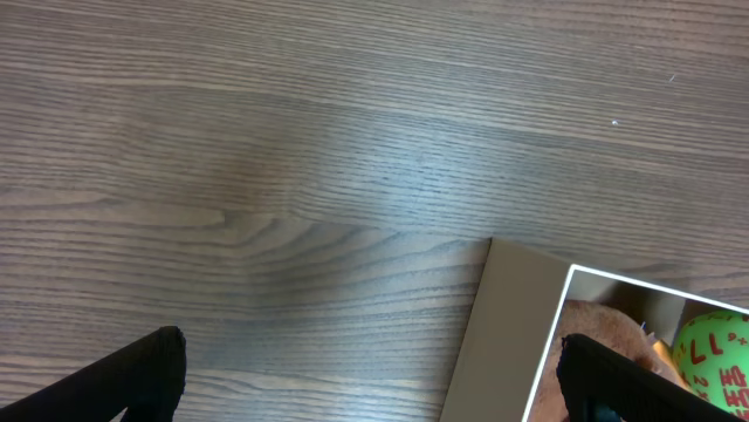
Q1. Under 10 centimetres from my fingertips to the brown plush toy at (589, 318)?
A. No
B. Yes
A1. A

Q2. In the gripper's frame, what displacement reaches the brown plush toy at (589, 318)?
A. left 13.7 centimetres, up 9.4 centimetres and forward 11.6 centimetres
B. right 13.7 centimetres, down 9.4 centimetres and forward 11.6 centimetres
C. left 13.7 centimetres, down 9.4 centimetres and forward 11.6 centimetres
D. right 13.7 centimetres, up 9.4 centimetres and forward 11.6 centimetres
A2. B

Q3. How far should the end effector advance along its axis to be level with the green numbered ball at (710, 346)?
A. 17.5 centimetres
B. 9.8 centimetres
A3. B

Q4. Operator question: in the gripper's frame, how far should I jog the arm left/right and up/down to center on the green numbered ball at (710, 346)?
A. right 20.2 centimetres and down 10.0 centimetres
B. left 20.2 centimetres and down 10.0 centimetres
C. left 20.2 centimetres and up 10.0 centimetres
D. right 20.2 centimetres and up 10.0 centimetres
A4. A

